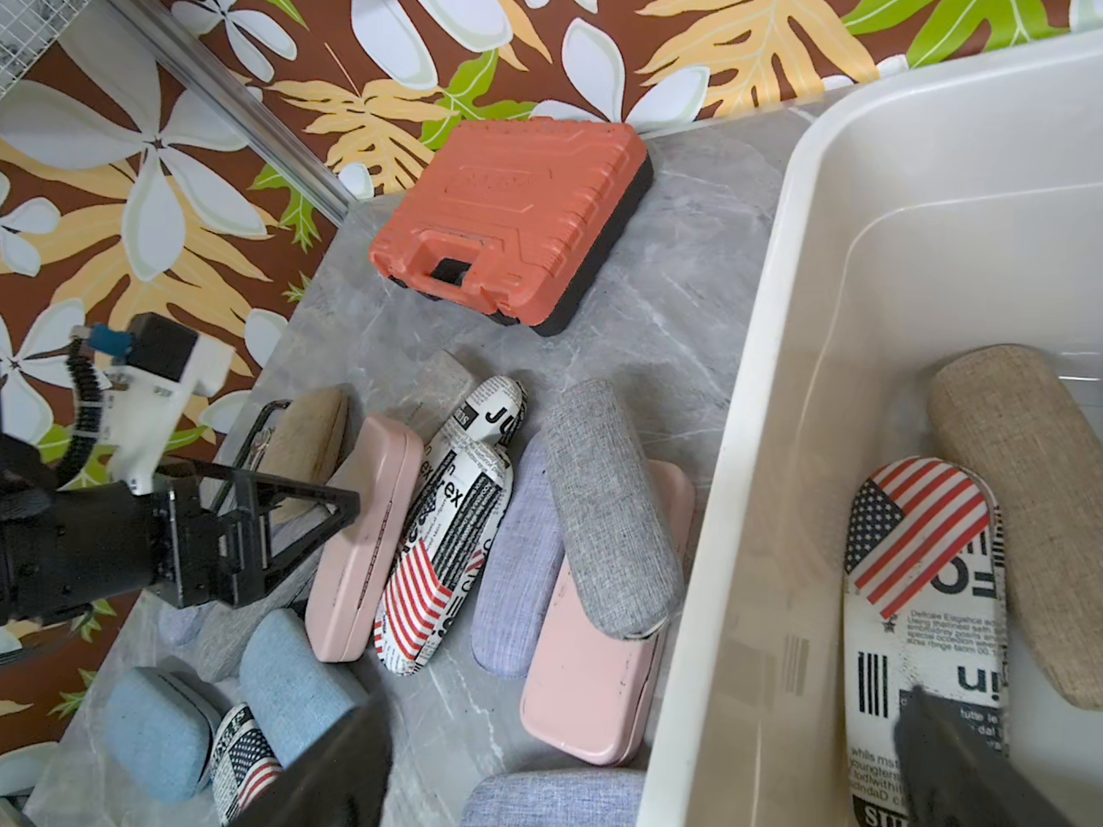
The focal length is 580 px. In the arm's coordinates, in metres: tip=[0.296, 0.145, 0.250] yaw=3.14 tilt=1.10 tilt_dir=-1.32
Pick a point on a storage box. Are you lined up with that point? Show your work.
Storage box: at (813, 192)
Going straight down, the gripper lands at: (824, 786)
Offset right in the image ~ 0.049 m
Offset up in the image ~ 0.175 m
Image right, in the arm's axes = (cos(yaw), sin(yaw)) = (cos(3.14), sin(3.14)) = (-1.000, 0.002)
Image up, in the arm's axes = (-sin(yaw), cos(yaw)) = (-0.002, -1.000)
Move = offset right * image right + offset up * image up = 0.049 * (-1.000, 0.002) + 0.175 * (-0.002, -1.000) = (-0.049, -0.175) m
Target = tip + move = (0.296, 0.145) + (-0.049, -0.175) = (0.247, -0.030) m
Length of the move = sqrt((-0.049)**2 + (-0.175)**2) = 0.182 m
Lined up (within 0.02 m)? 0.182 >= 0.02, so no
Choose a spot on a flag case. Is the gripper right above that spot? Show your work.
Flag case: at (920, 574)
Going straight down, the gripper lands at: (824, 786)
Offset right in the image ~ 0.054 m
Offset up in the image ~ 0.075 m
Image right, in the arm's axes = (cos(yaw), sin(yaw)) = (cos(3.14), sin(3.14)) = (-1.000, 0.002)
Image up, in the arm's axes = (-sin(yaw), cos(yaw)) = (-0.002, -1.000)
Move = offset right * image right + offset up * image up = 0.054 * (-1.000, 0.002) + 0.075 * (-0.002, -1.000) = (-0.054, -0.075) m
Target = tip + move = (0.296, 0.145) + (-0.054, -0.075) = (0.242, 0.070) m
Length of the move = sqrt((-0.054)**2 + (-0.075)**2) = 0.092 m
Lined up (within 0.02 m)? 0.092 >= 0.02, so no
